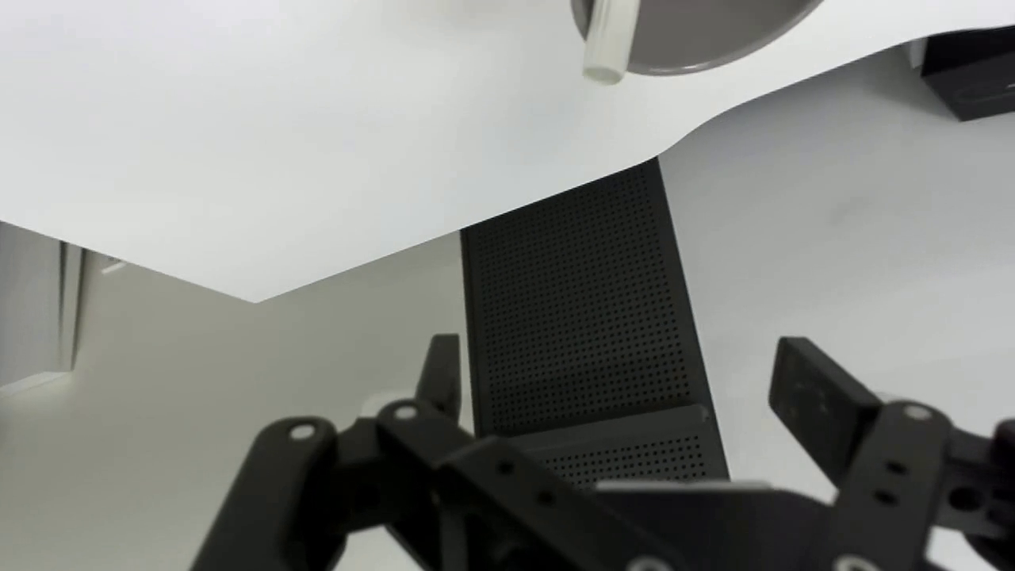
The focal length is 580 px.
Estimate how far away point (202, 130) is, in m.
0.406
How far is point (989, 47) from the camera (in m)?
0.620
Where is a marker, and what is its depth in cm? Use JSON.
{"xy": [611, 40], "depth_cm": 17.6}
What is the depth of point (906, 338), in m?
0.653
